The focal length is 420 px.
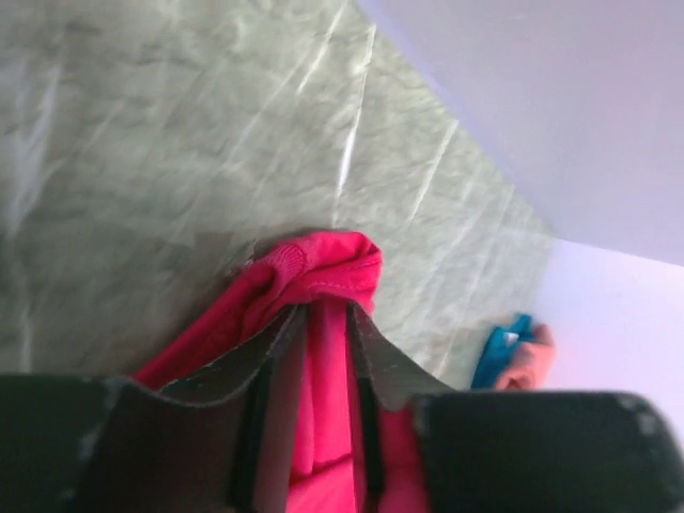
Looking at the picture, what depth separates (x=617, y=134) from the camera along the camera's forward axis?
196mm

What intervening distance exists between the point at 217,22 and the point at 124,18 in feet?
0.072

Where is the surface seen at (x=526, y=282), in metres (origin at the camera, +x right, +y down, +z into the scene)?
(0.216, 0.027, 0.483)

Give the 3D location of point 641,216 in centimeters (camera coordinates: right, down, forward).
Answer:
(25.6, -3.6, 35.1)

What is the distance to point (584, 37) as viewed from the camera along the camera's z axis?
13.1cm

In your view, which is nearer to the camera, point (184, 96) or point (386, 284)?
point (184, 96)

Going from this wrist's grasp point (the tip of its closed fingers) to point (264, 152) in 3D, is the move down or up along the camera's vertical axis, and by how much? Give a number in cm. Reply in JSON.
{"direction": "up", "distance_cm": 4.8}

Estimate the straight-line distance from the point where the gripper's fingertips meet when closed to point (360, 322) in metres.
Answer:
0.032

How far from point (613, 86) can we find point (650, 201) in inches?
7.32

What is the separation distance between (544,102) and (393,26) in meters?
0.083

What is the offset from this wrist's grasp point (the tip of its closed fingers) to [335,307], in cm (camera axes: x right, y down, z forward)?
(0.4, 0.0, 0.4)

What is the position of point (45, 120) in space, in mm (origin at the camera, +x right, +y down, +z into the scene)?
(-54, -25, 75)

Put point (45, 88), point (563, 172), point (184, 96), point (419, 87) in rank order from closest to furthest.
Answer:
point (45, 88)
point (184, 96)
point (419, 87)
point (563, 172)

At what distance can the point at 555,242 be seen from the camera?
58.2 centimetres

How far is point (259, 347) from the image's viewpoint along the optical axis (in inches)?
3.84

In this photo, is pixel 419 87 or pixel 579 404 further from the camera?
pixel 419 87

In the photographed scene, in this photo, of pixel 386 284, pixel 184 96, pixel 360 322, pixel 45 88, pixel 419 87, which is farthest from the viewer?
pixel 386 284

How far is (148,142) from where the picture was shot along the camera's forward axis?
0.300ft

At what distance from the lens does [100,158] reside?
85 millimetres

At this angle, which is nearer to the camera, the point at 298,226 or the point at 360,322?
the point at 360,322

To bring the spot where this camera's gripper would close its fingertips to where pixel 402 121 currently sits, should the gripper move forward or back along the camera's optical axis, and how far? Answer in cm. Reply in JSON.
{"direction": "forward", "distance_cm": 2.4}

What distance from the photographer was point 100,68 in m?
0.080

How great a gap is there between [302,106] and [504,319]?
390 millimetres

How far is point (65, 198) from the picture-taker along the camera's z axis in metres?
0.082

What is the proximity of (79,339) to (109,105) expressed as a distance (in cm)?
5.1

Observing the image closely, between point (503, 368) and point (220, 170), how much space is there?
0.389 m

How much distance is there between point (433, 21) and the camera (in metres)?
0.142
